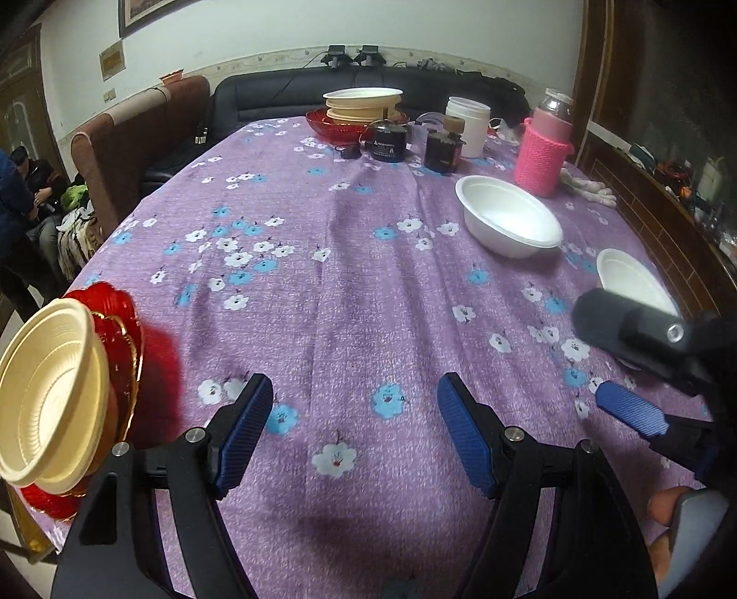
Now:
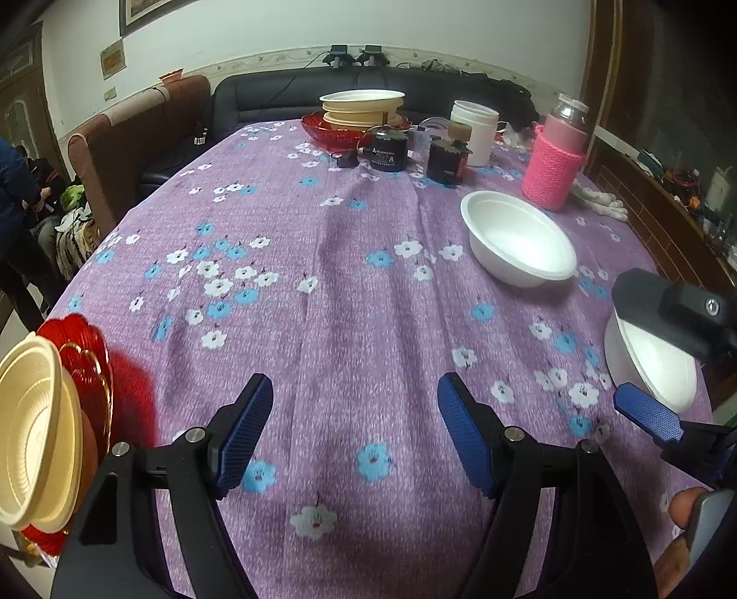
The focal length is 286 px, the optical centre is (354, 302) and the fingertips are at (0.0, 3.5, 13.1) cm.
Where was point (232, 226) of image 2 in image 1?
[248, 209]
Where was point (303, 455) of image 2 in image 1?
[323, 397]
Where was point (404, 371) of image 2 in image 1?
[411, 322]
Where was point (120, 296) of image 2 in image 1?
[140, 271]
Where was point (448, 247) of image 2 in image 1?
[446, 224]
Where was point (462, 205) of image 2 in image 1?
[457, 187]
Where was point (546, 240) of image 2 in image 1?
[535, 217]
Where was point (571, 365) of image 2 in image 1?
[562, 323]
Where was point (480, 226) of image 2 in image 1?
[474, 204]
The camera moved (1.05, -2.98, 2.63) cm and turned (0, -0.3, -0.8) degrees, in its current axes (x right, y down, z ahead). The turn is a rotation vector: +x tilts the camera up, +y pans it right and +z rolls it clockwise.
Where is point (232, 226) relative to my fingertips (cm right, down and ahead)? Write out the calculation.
Match in image 1: (248, 209)
Lens distortion: small
Without the rotation = (248, 209) rotated by (0, 0.3, 0.8) degrees = (251, 208)
Parallax in x = 251 − 232 = 19 px
Pixels from centre = 251 − 354 = -103 px
Depth = (focal length × move right − pixels from centre × move ahead) / parallax = (286 × 1.05 − (-103) × 2.63) / 19 = (300.3 − (-270.89)) / 19 = 571.19 / 19 = 30.1 cm
Right of the camera ≈ -14.1 cm
Down from the camera ≈ -8.8 cm
Offset = (right, down, depth) − fingertips = (-14.1, -8.8, 30.1) − (0.0, 3.5, 13.1) = (-14.1, -12.3, 17.0) cm
Between the fingers? no
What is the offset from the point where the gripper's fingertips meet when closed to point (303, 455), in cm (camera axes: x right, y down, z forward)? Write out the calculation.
Match in image 1: (323, 397)
Lens distortion: too large to triangulate
Depth ≈ 14.9 cm
Right of the camera ≈ -3.0 cm
Down from the camera ≈ 9.1 cm
Offset = (right, down, depth) − fingertips = (-3.0, 9.1, 14.9) − (0.0, 3.5, 13.1) = (-3.0, 5.6, 1.8) cm
Between the fingers? no
